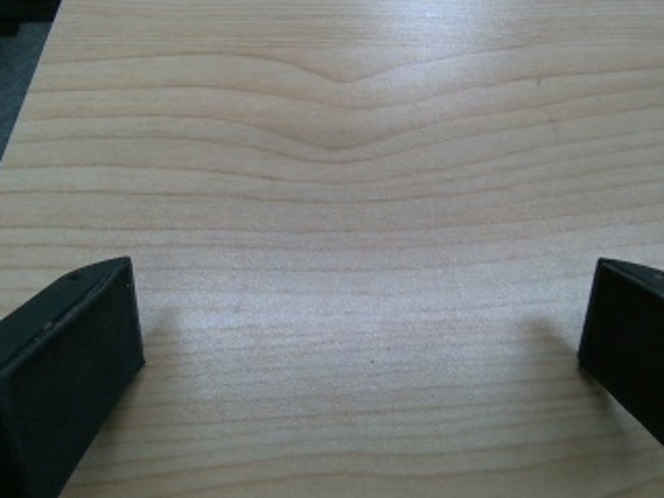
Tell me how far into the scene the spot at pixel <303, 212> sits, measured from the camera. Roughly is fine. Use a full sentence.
The camera sees the spot at pixel <303, 212> at a depth of 11 cm.
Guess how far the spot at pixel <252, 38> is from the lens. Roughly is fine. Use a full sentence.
The camera's distance to the spot at pixel <252, 38> comes out to 14 cm.
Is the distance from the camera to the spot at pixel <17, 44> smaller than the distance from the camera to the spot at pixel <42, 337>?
No
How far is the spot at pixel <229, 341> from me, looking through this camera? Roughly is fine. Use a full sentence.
The spot at pixel <229, 341> has a depth from the camera of 10 cm.
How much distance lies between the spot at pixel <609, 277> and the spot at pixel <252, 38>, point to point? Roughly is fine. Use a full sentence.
A string stretched from the spot at pixel <609, 277> to the spot at pixel <252, 38> would measure 12 cm.
